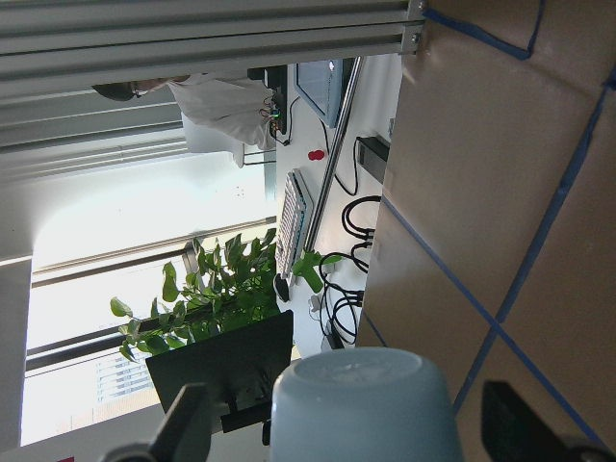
Input: What's the depth of the spot at pixel column 583, row 337 in this frame? Answer in cm. No need to be exact. Leave out the unit.
Output: 36
Input: Need to know if the spot at pixel column 429, row 238 is further from the camera than the spot at pixel column 483, row 180. Answer yes or no.
Output: Yes.
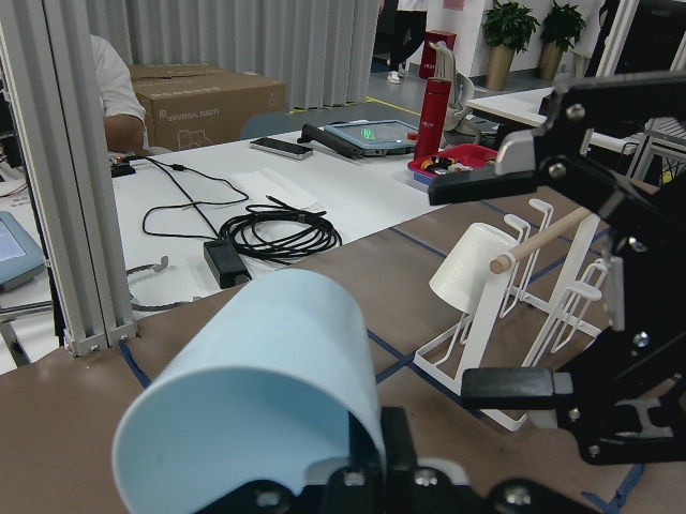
Input: What's the depth of the spot at pixel column 104, row 208 in this frame? Answer in cm. No need to be exact. Leave out the unit.
Output: 46
Input: Need to know if the spot at pixel column 217, row 95 is further from the camera than the spot at pixel column 233, row 233. Answer yes or no.
Output: Yes.
